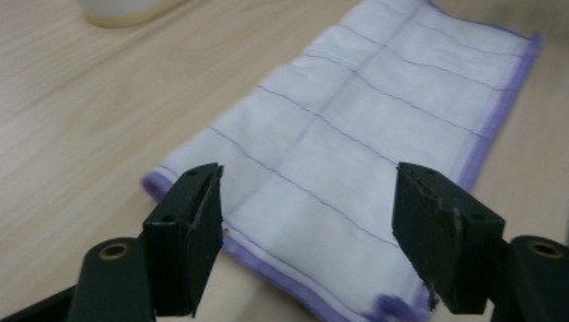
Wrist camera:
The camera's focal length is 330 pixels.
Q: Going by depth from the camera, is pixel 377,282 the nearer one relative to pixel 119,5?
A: Yep
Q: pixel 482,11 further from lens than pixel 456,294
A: Yep
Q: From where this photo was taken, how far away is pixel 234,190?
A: About 16.9 cm
